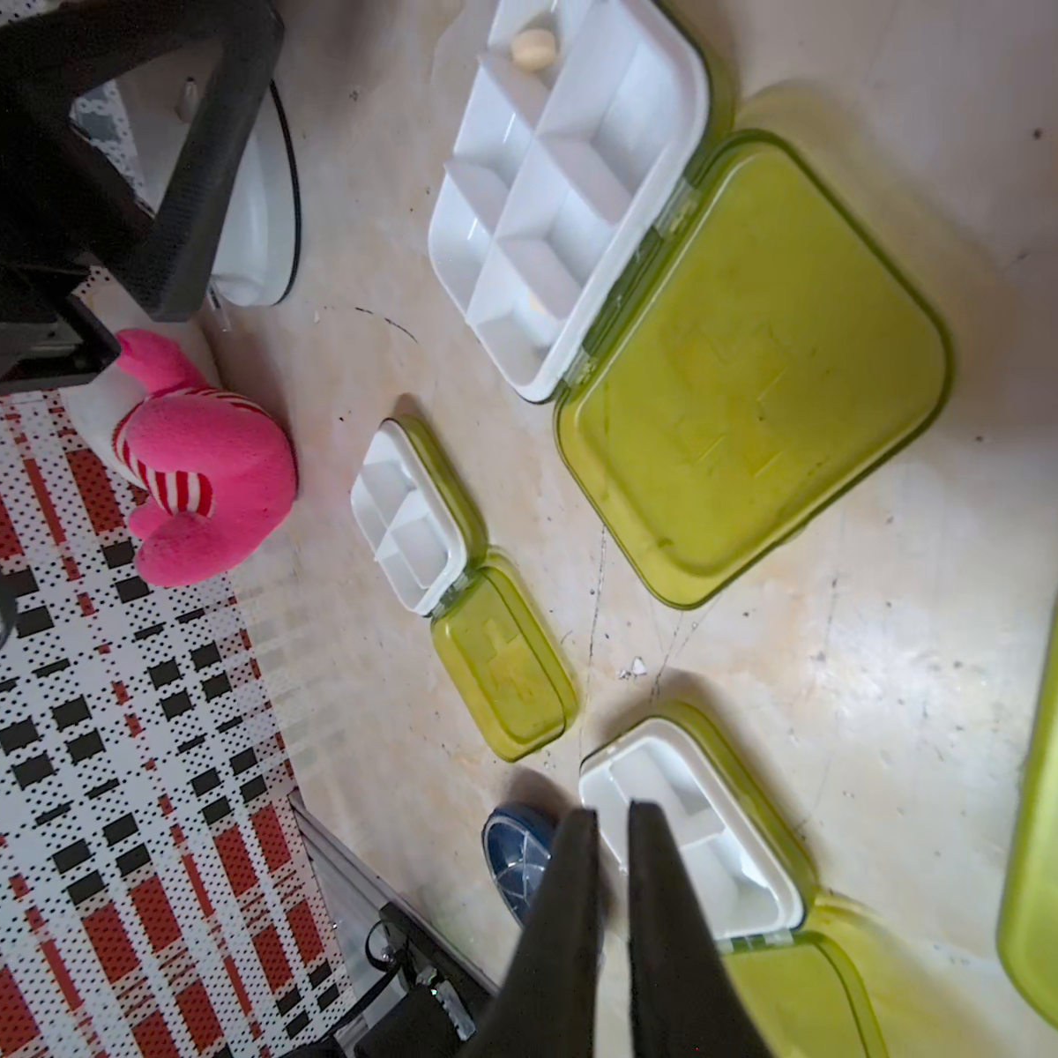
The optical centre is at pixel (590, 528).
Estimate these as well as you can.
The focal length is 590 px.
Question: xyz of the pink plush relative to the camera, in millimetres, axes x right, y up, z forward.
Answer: (-206, 31, 309)

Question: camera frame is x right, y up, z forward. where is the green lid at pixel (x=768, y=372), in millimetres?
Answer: (39, 33, 140)

